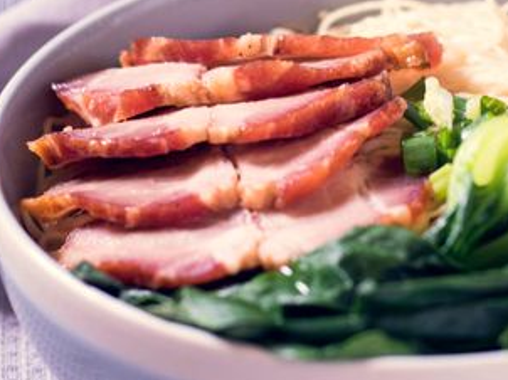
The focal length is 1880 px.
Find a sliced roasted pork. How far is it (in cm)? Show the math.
Location: (251, 232)
Edges: (66, 266), (426, 195)
Size in pixels = √((426 − 66)² + (266 − 195)²) = 367 px
True size ≈ 7.6 cm
Distance = focal length × true size / size in pixels = 1880 × 7.6 / 367 = 38.9 cm
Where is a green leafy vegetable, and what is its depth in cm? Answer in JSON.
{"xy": [386, 298], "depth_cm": 35.0}
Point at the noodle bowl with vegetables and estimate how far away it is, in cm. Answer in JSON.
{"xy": [419, 177], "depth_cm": 41.0}
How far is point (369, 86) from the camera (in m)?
0.422
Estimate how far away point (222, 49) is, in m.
0.446
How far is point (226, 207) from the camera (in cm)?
39.6
